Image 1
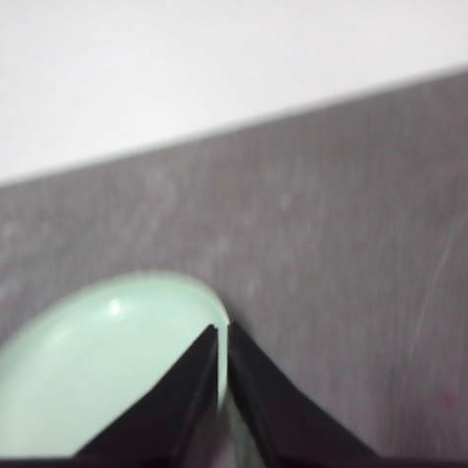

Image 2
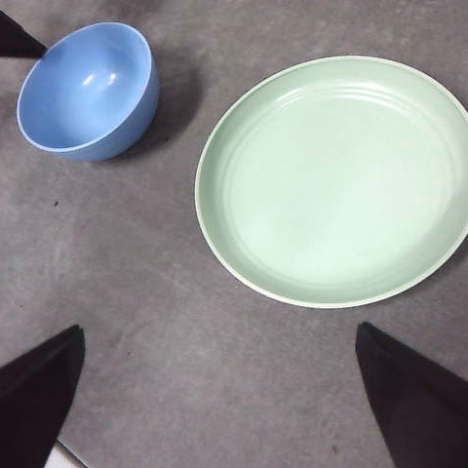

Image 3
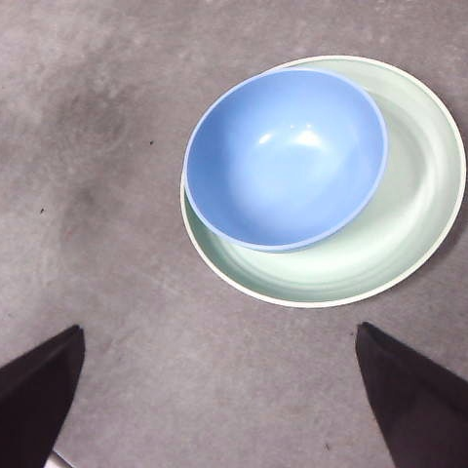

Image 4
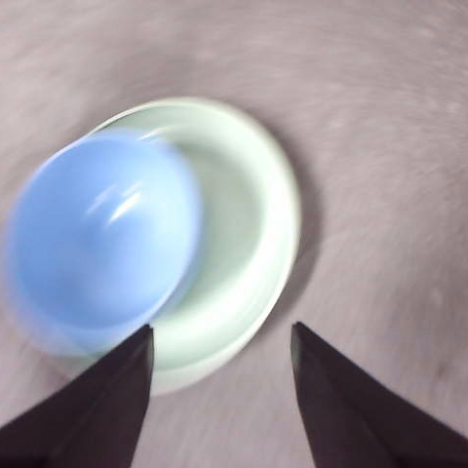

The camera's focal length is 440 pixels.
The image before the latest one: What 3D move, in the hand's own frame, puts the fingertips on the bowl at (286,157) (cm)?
5.3 cm right, 0.0 cm up, 24.9 cm forward

